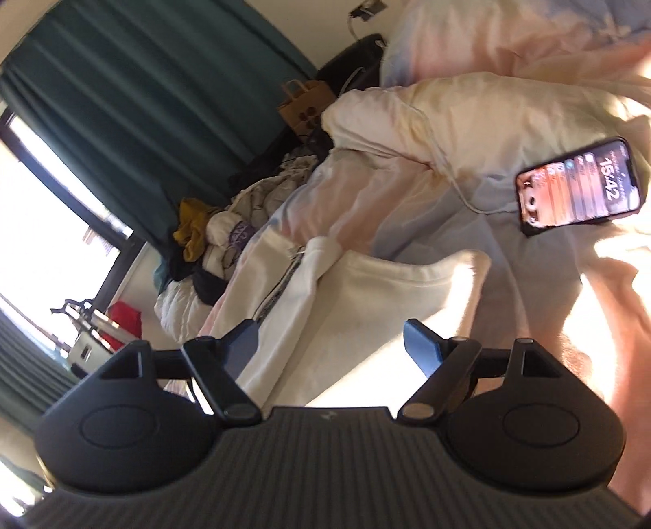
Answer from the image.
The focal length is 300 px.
Q1. Which is at a greater distance from the camera, the lit phone seen at [578, 191] or the surface at [364, 211]?
A1. the surface at [364, 211]

Q2. Determine whether the leg cuffs seen at [407, 277] or the surface at [160, 87] is closer to the camera.
A2. the leg cuffs seen at [407, 277]

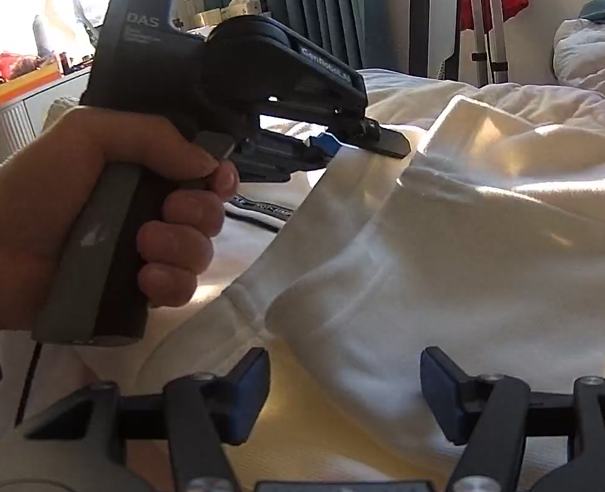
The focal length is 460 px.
Q3. Which is at a greater distance from the camera, the surface at [567, 415] or the surface at [263, 32]?
A3. the surface at [263, 32]

Q4. Determine whether the surface at [163, 141] or the surface at [228, 187] is closer to the camera.
A4. the surface at [163, 141]

